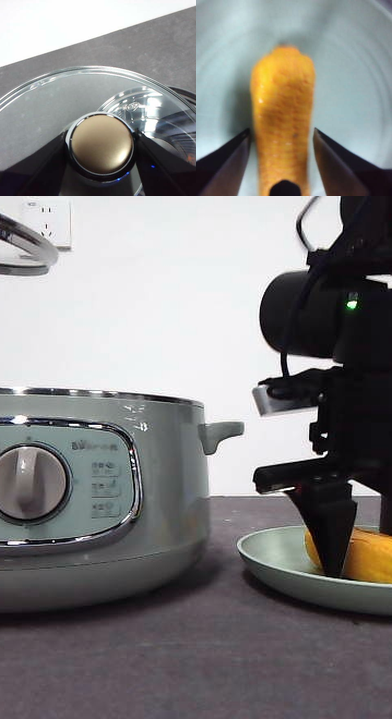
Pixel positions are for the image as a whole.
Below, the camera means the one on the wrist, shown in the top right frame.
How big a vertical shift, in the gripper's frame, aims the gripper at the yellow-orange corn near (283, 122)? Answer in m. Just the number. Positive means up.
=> 0.022
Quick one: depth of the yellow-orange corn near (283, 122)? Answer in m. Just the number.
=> 0.104
